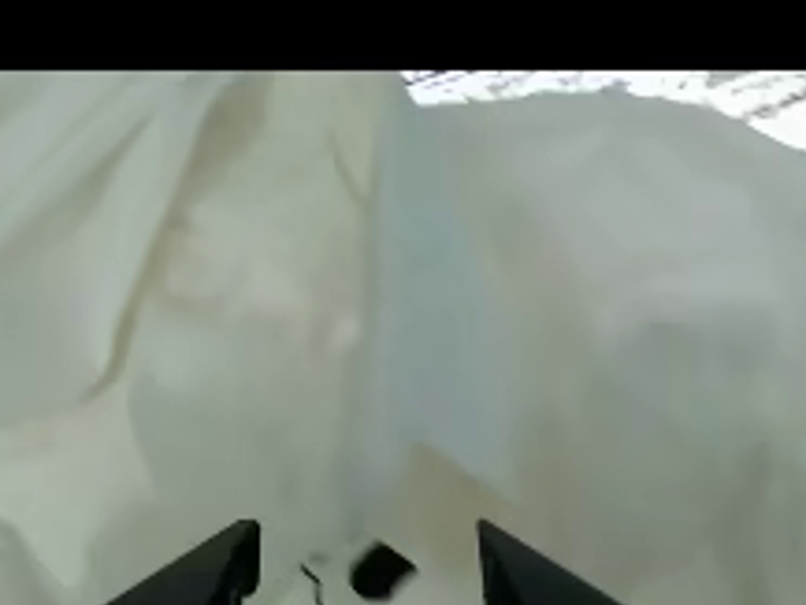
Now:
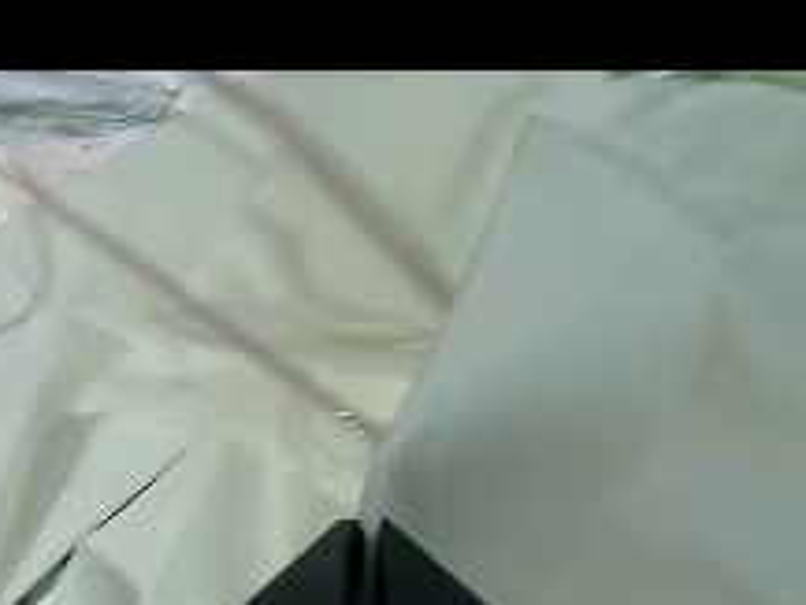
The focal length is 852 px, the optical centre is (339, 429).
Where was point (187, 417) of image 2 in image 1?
out of view
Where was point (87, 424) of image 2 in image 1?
out of view
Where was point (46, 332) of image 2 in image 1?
out of view
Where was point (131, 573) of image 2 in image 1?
out of view
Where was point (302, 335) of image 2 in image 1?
out of view
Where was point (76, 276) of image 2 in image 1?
out of view
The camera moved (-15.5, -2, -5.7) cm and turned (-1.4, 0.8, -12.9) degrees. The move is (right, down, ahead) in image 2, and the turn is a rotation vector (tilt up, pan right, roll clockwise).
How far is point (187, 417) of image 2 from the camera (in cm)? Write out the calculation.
Same point in image 1: out of view, so can't triangulate
Depth ≈ 39.4 cm
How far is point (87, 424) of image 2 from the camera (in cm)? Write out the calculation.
Same point in image 1: out of view, so can't triangulate
Depth ≈ 40.6 cm
